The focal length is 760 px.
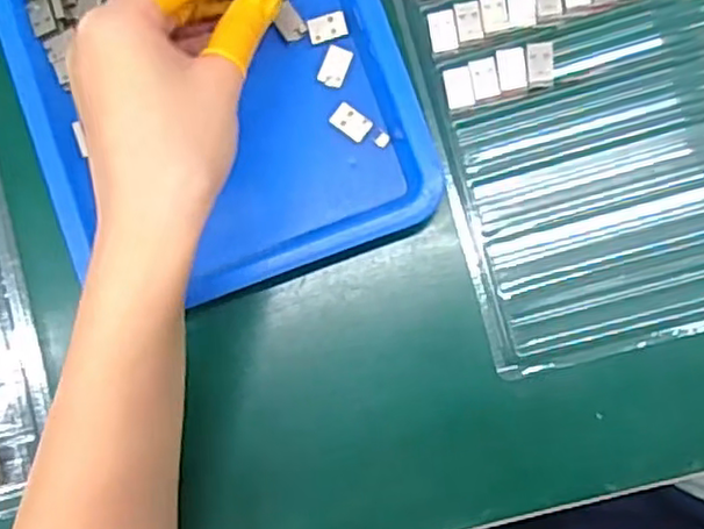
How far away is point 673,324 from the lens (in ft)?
1.142

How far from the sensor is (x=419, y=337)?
362 mm

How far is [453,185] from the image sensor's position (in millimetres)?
359

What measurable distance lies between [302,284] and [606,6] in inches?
7.45

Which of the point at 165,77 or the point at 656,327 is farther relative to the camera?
the point at 656,327

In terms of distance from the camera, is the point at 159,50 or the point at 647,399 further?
the point at 647,399

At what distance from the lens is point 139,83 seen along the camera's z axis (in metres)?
0.272

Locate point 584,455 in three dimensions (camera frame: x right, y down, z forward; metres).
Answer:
(0.106, 0.087, 0.347)

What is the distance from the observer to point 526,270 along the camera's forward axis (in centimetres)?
35.4

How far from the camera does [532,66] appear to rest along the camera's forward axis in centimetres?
35.4

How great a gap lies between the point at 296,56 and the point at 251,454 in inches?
7.52

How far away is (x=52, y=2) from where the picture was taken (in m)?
0.368

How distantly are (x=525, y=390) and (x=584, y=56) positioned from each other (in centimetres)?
15.5

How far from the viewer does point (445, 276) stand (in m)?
0.360

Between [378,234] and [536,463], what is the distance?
0.128 metres

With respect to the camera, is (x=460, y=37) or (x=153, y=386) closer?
(x=153, y=386)

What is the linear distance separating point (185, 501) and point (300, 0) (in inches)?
9.60

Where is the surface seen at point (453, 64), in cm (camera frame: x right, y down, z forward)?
(4.7, -9.3, 35.9)

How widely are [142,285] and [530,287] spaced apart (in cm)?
17.7

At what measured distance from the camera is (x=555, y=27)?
0.354 m

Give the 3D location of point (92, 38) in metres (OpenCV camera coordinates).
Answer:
(-0.094, -0.081, 0.273)
